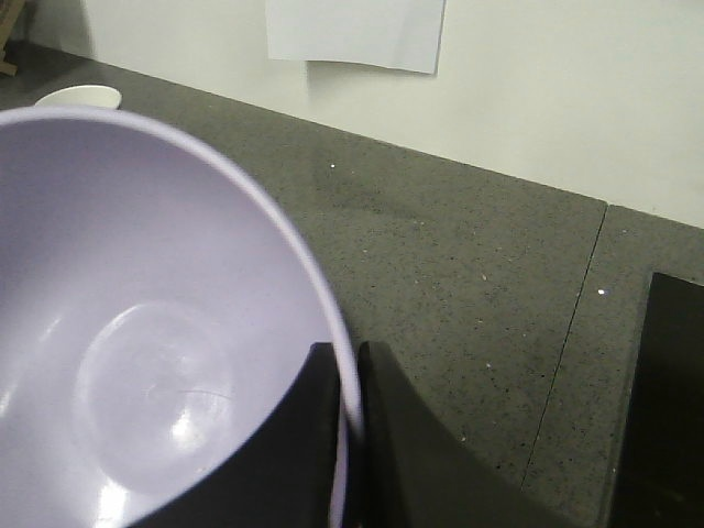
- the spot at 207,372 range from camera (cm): 16.4
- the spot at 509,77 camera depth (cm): 63.0
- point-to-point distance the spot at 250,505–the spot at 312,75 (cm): 75.3
